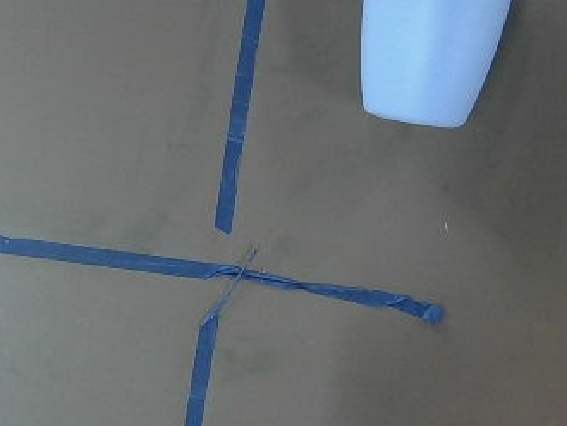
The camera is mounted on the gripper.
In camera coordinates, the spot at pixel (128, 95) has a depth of 43.8 cm.
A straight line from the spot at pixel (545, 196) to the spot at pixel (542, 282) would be 5.1 cm long.
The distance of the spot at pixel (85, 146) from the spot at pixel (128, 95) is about 3.8 cm.
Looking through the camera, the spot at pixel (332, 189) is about 46.2 cm away.
